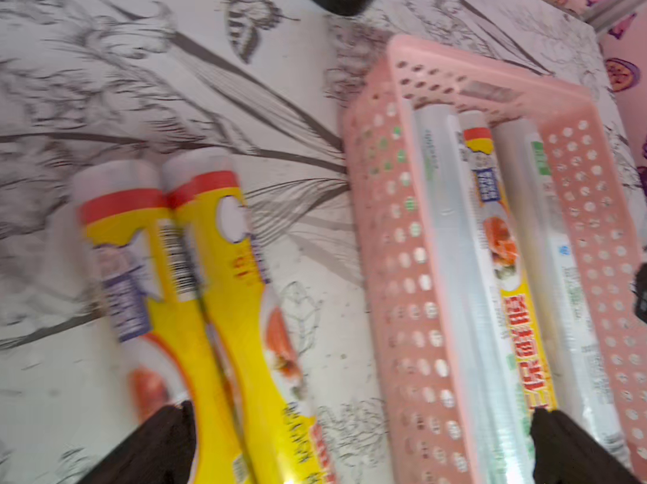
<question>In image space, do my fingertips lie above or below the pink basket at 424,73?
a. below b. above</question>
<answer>a</answer>
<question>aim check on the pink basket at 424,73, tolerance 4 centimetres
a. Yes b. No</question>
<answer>b</answer>
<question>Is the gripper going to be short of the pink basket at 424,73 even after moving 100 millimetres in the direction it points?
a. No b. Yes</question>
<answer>b</answer>
